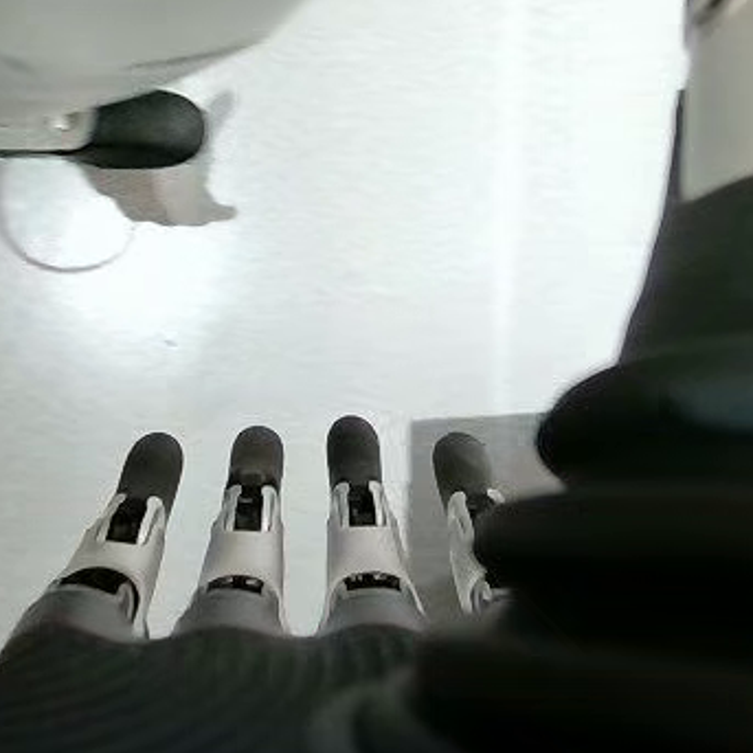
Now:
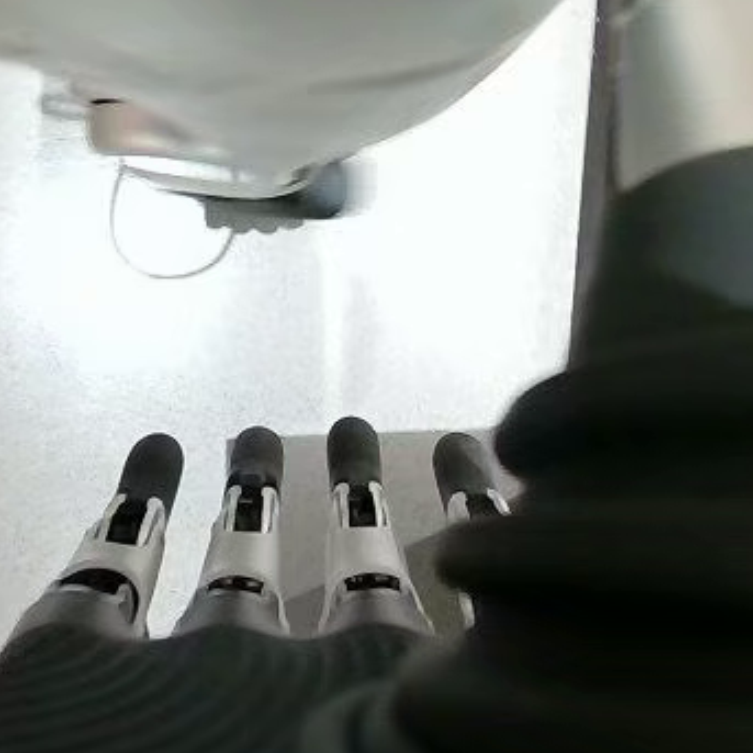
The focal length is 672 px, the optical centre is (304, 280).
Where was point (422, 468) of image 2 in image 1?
hidden
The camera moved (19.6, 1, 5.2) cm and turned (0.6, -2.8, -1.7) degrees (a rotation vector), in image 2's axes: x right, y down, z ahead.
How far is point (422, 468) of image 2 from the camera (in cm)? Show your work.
In image 1: hidden, so can't triangulate
Depth by eye ~ 61.4 cm
